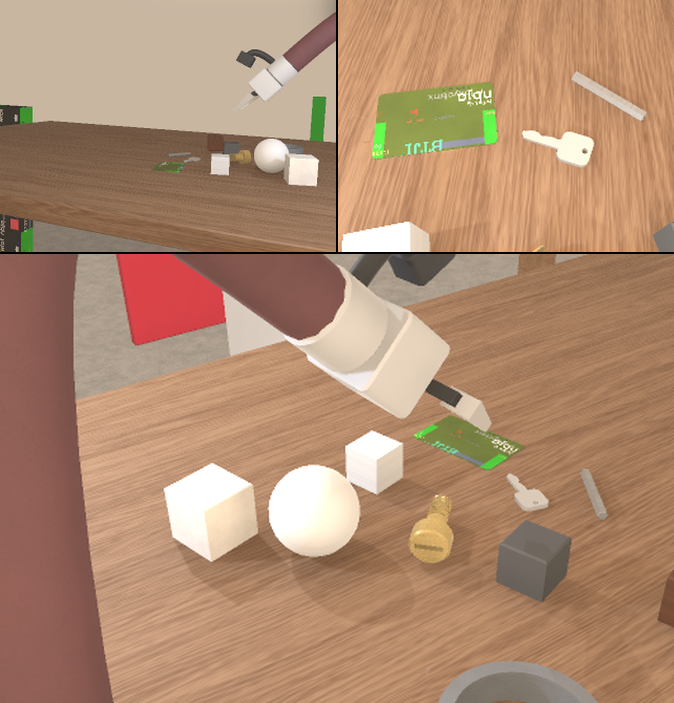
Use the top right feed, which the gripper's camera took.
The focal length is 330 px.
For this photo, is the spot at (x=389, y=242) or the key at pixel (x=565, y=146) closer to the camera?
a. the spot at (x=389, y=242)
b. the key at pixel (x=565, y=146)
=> a. the spot at (x=389, y=242)
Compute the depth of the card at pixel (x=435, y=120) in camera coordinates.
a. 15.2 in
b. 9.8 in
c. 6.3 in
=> b. 9.8 in
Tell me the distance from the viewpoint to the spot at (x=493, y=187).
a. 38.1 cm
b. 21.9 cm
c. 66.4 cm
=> b. 21.9 cm
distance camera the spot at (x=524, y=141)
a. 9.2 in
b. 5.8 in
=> a. 9.2 in
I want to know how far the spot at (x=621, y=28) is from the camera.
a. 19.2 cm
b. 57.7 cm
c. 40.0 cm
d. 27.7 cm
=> d. 27.7 cm
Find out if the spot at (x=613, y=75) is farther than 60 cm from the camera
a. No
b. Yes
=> a. No
